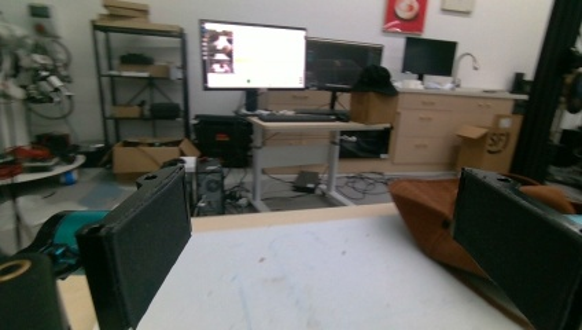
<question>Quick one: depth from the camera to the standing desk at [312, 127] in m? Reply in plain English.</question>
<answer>Roughly 1.57 meters.</answer>
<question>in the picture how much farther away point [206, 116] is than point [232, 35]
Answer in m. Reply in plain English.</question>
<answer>Close to 1.13 meters.</answer>
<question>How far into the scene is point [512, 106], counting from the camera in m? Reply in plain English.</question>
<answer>I'd say 3.28 meters.</answer>
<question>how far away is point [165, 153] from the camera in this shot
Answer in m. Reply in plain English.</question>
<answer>Approximately 2.39 meters.</answer>
